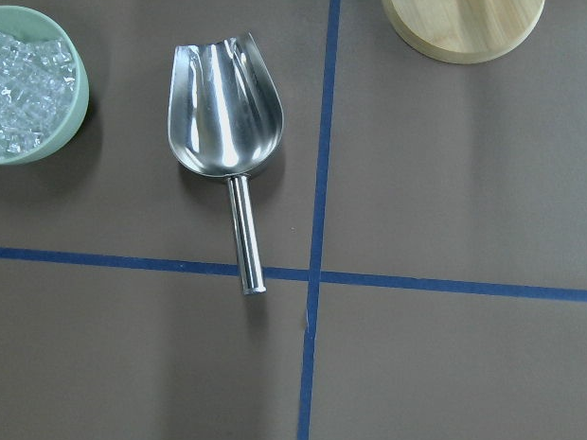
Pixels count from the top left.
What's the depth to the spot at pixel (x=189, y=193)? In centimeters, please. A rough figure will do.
40
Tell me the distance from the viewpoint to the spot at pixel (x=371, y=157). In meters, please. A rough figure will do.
0.40
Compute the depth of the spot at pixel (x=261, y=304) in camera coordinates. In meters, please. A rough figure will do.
0.39
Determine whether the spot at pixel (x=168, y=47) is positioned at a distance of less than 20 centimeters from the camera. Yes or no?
no
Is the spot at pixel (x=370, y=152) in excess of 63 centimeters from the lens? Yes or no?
no
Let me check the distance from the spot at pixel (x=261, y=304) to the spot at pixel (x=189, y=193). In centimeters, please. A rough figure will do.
12
